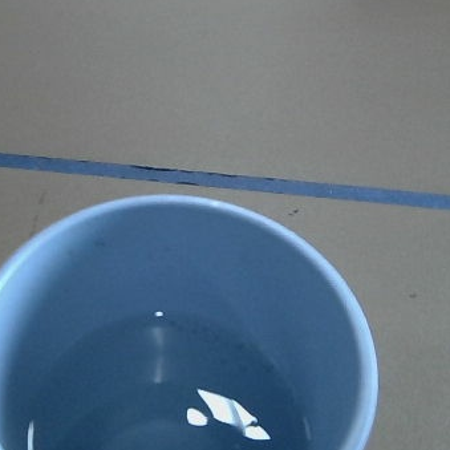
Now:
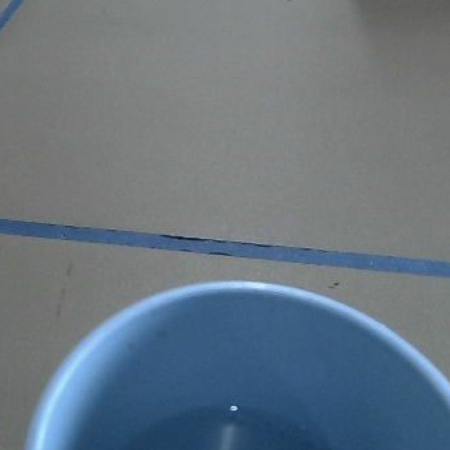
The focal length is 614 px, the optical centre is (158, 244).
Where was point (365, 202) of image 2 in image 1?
[331, 133]
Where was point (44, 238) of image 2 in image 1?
[18, 169]
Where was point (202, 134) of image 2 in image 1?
[176, 67]
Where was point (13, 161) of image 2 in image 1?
out of view
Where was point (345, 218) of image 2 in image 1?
[310, 149]
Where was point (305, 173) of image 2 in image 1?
[275, 105]
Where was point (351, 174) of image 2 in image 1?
[319, 106]
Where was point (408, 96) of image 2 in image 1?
[383, 28]
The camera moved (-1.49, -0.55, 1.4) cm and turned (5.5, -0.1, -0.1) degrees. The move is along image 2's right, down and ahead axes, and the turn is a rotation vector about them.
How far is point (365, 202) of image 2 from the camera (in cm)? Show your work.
Match in image 1: (331, 133)
Lens distortion: small
Without the rotation = (331, 133) rotated by (-5.5, 0.1, 0.1) degrees = (330, 193)
Shift in x = 330 − 365 = -35 px
Pixels from centre = 330 − 158 = 172 px
Depth = (focal length × move right − pixels from centre × move ahead) ÷ shift = (614 × (-1.49) − 172 × 1.4) ÷ (-35) = (-914.86 − 240.8) ÷ (-35) = -1155.66 ÷ (-35) = 33.0 cm
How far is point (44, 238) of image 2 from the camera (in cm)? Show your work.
Match in image 1: (18, 169)
Lens distortion: small
Without the rotation = (18, 169) rotated by (-5.5, 0.1, 0.1) degrees = (20, 228)
Shift in x = 20 − 44 = -24 px
Pixels from centre = 20 − 158 = -138 px
Depth = (focal length × move right − pixels from centre × move ahead) ÷ shift = (614 × (-1.49) − (-138) × 1.4) ÷ (-24) = (-914.86 − (-193.2)) ÷ (-24) = -721.66 ÷ (-24) = 30.1 cm
